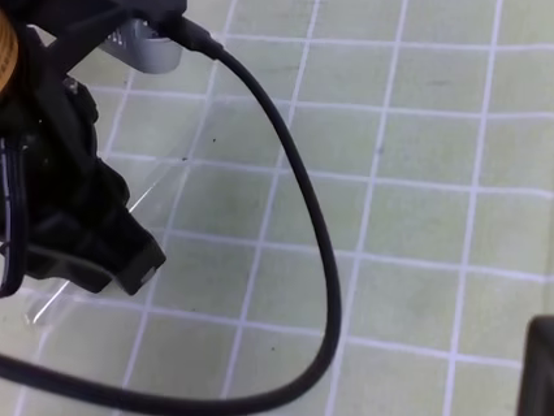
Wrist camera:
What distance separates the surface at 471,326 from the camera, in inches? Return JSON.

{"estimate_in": 13.2}

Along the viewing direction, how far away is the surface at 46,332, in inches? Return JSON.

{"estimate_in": 14.9}

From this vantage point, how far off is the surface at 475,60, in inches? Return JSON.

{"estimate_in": 15.4}

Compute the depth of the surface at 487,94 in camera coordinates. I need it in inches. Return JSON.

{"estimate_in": 15.0}

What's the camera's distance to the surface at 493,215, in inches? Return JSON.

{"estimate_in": 14.0}

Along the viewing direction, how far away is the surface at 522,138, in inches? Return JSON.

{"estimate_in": 14.5}

